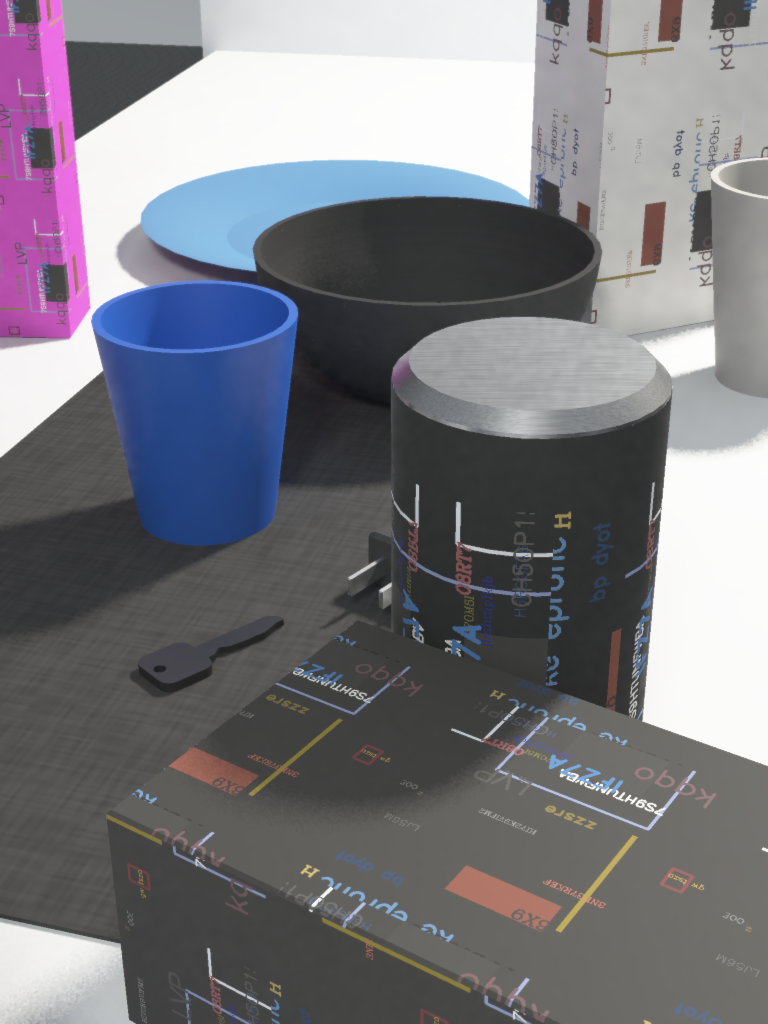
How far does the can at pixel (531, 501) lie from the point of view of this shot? ~34.3 centimetres.
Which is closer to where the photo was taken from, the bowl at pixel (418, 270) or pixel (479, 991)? Pixel (479, 991).
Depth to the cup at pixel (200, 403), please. ~50.2 centimetres.
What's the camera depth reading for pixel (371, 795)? ~31.8 centimetres.
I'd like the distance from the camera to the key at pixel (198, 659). ~46.6 centimetres.
